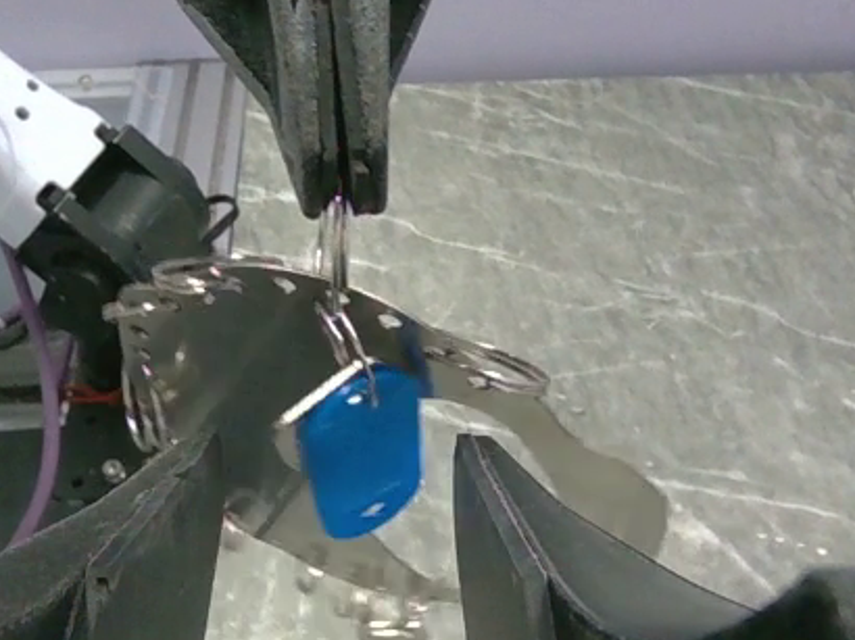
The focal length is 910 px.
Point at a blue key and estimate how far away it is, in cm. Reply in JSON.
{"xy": [355, 430], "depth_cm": 15.3}
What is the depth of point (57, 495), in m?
0.482
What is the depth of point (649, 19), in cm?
70.8
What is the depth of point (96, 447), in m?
0.498
